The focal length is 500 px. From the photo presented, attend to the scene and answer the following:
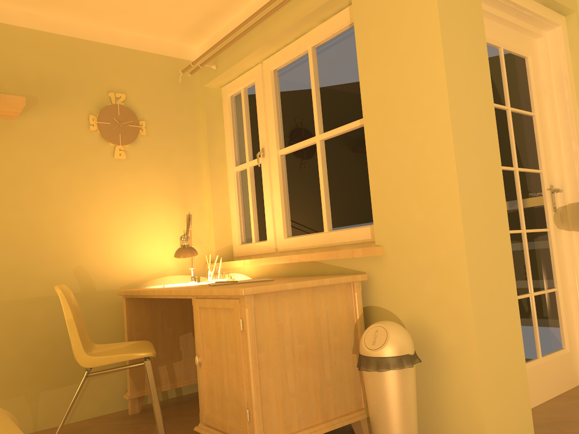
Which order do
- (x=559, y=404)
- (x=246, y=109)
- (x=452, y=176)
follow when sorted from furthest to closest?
(x=246, y=109) > (x=559, y=404) > (x=452, y=176)

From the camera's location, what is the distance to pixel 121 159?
3201 millimetres

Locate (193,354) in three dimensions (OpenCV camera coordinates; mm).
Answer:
(-607, 864, 3158)

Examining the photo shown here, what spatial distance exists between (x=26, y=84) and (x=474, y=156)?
8.19ft

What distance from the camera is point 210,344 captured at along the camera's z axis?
7.01 ft

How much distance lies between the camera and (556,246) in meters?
2.79

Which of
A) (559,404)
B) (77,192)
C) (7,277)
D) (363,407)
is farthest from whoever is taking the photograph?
(77,192)

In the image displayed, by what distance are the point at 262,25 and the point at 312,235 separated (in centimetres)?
129

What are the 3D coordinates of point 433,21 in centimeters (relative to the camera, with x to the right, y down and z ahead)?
(59, -80, 204)

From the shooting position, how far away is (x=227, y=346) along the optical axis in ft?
6.64

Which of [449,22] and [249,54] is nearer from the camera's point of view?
[449,22]

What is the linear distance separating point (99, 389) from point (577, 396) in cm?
262

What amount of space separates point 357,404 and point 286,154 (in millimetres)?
1513

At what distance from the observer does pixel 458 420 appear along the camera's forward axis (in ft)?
6.45

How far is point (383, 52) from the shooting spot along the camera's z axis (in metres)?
2.25

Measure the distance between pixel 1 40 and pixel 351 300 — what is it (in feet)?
8.01

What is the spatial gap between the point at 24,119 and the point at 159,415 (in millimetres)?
1837

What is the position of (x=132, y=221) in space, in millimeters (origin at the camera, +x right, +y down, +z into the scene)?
(-1003, 31, 3194)

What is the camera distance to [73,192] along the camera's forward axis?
2999mm

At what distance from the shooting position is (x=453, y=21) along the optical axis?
2.08 metres

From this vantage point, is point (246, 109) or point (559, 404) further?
point (246, 109)

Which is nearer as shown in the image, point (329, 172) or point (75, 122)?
point (329, 172)

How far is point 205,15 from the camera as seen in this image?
318 cm
